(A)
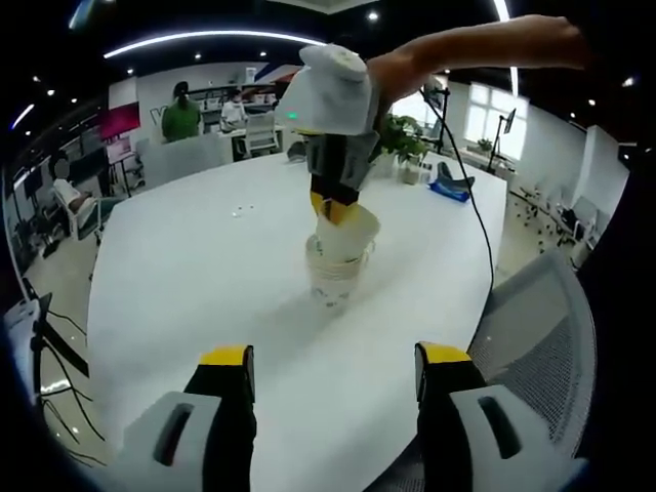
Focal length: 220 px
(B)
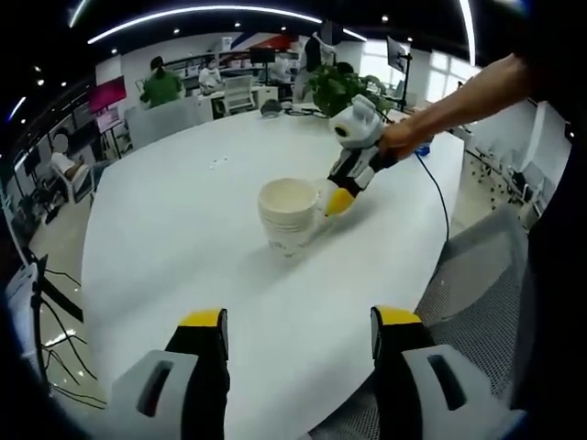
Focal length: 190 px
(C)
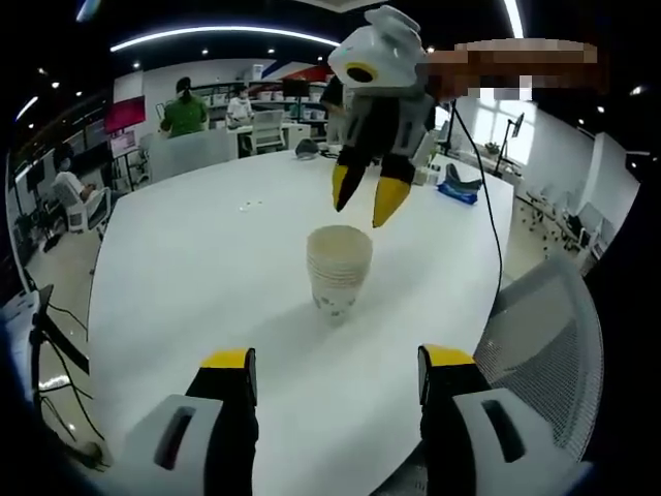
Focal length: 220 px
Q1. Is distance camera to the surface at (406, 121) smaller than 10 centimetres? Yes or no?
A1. No.

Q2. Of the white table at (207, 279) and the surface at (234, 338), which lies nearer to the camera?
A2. The surface at (234, 338).

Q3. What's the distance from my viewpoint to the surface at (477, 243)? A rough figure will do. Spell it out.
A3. Fifty-one centimetres.

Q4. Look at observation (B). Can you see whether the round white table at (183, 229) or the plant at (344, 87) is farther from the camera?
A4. The plant.

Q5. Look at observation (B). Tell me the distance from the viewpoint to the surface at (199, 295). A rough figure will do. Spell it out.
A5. Twenty-four centimetres.

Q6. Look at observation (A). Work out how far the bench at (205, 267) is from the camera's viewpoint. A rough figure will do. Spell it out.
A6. Thirty-seven centimetres.

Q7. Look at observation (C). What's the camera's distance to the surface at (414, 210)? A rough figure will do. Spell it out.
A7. Sixty-two centimetres.

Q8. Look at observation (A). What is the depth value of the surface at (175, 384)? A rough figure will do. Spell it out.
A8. Eighteen centimetres.

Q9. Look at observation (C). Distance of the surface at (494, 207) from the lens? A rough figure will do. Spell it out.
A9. Seventy-eight centimetres.

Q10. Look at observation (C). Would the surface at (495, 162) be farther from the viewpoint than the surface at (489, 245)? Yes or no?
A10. Yes.

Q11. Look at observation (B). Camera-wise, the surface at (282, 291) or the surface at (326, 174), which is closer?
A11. The surface at (282, 291).

